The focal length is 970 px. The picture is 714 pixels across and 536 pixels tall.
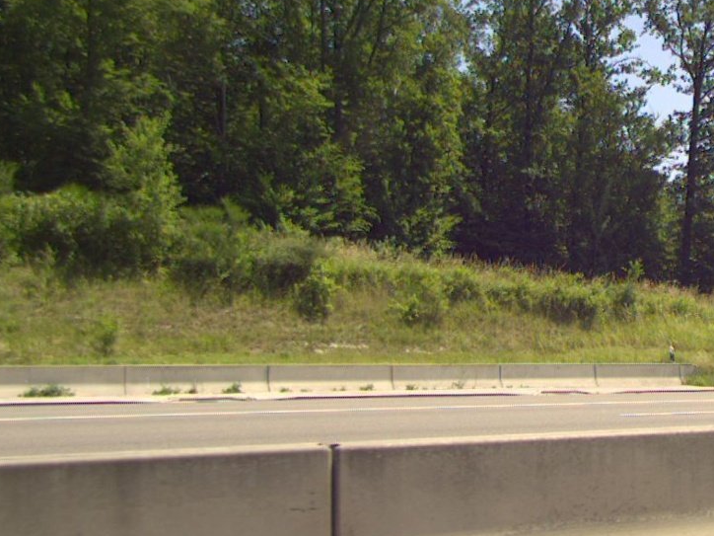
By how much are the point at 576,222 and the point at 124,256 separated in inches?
1027

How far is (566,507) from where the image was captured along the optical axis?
4809mm

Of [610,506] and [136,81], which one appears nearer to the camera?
[610,506]

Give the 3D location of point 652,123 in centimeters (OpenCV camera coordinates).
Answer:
(1551, -743, 4978)

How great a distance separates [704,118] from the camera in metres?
56.5

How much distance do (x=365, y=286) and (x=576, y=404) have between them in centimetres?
1450

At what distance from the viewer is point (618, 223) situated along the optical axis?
49.7m

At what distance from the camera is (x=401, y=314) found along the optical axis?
108 ft

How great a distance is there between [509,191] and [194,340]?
27.0 metres

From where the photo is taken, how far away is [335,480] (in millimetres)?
4391

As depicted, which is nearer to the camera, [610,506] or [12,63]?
[610,506]

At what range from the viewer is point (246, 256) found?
108ft

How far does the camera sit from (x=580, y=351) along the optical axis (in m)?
30.8

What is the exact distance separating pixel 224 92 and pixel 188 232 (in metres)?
23.8

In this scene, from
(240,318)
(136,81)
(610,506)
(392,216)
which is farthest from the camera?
(392,216)

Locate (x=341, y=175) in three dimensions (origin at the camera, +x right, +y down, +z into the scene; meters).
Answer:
(-0.54, -4.04, 45.66)

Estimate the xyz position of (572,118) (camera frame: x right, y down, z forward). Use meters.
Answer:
(11.57, -7.79, 51.56)

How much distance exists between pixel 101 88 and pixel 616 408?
31743 mm

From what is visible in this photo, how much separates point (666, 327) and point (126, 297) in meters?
18.2

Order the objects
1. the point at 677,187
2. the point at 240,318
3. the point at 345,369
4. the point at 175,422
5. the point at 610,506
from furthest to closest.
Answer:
the point at 677,187, the point at 240,318, the point at 345,369, the point at 175,422, the point at 610,506

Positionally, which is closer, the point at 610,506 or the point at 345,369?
the point at 610,506

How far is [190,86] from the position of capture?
57.4 meters

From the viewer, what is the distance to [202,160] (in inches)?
2162
